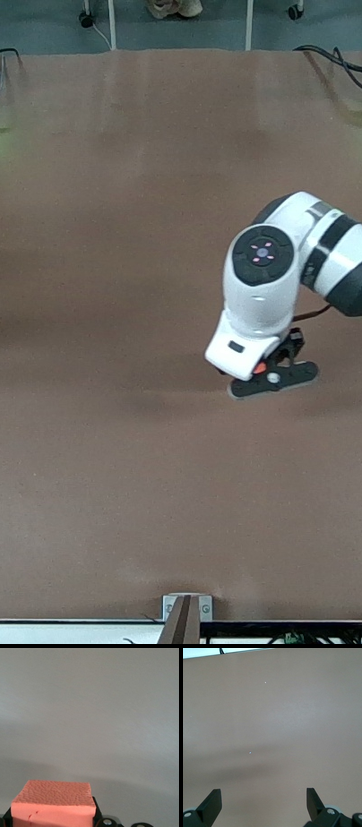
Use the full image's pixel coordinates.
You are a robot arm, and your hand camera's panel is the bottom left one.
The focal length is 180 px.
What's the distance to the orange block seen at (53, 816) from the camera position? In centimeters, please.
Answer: 12.0 cm.
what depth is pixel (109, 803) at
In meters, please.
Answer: 0.279 m.
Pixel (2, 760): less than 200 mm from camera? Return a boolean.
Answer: False
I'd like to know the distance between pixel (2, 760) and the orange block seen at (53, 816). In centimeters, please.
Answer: 18.9 cm.
